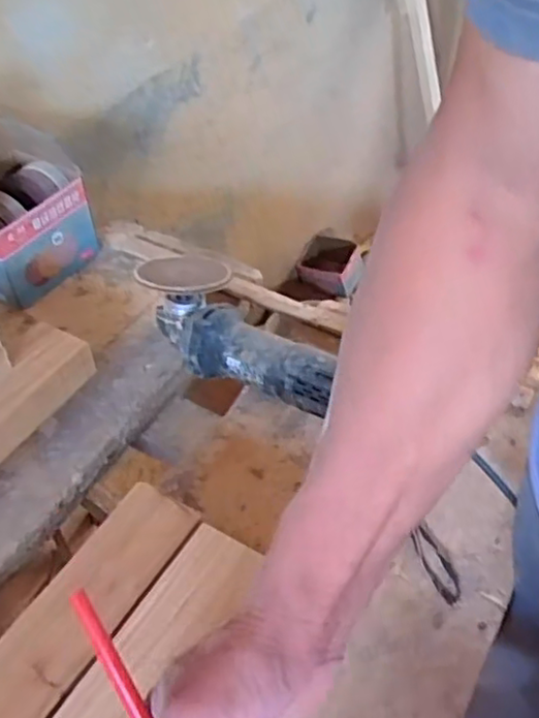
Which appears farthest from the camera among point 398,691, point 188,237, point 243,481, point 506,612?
point 188,237

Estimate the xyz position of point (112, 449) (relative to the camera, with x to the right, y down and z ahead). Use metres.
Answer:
(-0.148, 0.086, 0.637)

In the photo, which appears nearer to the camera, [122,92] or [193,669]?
[193,669]

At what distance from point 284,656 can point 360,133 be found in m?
1.483

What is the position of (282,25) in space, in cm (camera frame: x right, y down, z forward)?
(2.3, -57.4, 120.9)

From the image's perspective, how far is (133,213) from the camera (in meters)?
1.111

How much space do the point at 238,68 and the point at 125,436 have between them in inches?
30.29

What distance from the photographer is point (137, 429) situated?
0.661m

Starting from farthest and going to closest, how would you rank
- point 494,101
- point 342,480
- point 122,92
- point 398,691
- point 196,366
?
point 122,92 > point 196,366 > point 398,691 > point 342,480 > point 494,101

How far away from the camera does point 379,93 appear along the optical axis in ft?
5.241

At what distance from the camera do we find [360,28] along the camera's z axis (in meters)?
1.418

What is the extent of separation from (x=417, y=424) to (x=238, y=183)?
1.068 metres

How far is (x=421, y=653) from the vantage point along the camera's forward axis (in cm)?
49.1

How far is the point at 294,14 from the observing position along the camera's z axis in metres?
1.216

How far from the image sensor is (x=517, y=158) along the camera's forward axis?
0.944ft

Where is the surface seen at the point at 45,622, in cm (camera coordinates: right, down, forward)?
(-14.6, 17.2, 43.6)

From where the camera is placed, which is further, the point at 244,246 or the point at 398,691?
the point at 244,246

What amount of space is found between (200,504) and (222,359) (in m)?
0.147

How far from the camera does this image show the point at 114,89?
3.087ft

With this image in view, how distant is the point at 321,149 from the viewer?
1.535 m

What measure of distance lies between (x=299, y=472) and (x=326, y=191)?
3.742ft

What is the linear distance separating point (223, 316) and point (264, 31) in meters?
0.726

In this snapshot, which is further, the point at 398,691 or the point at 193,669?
the point at 398,691
